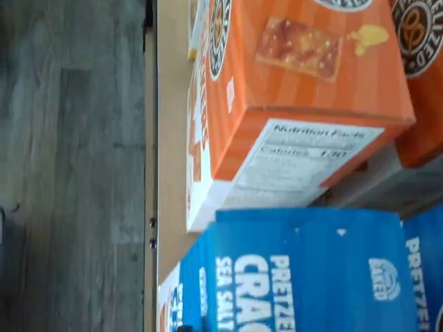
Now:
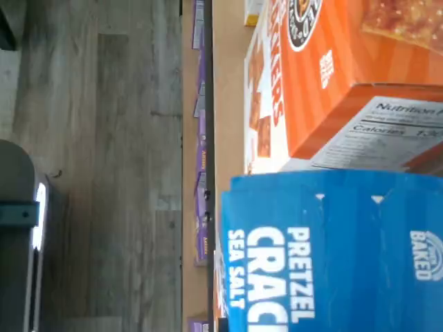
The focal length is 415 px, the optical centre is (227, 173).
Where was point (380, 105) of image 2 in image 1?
[277, 127]
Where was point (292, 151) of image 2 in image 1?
[213, 173]
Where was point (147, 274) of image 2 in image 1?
[108, 309]
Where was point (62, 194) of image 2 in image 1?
[19, 229]
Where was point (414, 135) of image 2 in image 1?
[319, 155]
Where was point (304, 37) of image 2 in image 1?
[218, 67]
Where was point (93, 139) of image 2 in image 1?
[53, 171]
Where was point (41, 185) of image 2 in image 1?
out of view
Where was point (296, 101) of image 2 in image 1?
[215, 126]
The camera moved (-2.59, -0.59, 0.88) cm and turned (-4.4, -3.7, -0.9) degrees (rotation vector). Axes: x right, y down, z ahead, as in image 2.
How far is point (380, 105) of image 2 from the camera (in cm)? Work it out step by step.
Same point in image 1: (277, 127)
Lens distortion: small
Without the rotation = (277, 127) rotated by (4.4, 3.7, 0.9) degrees = (306, 95)
Shift in x = 306 - 380 = -74 px
Pixels from centre = 306 - 227 = 79 px
Depth = (focal length * move right - pixels from centre * move ahead) / shift = (415 * (-2.59) - 79 * 0.88) / (-74) = (-1074.85 - 69.52) / (-74) = -1144.37 / (-74) = 15.5 cm
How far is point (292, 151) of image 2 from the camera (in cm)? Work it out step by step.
Same point in image 1: (213, 173)
Lens distortion: small
Without the rotation = (213, 173) rotated by (4.4, 3.7, 0.9) degrees = (240, 141)
Shift in x = 240 - 292 = -52 px
Pixels from centre = 240 - 227 = 13 px
Depth = (focal length * move right - pixels from centre * move ahead) / shift = (415 * (-2.59) - 13 * 0.88) / (-52) = (-1074.85 - 11.44) / (-52) = -1086.29 / (-52) = 20.9 cm
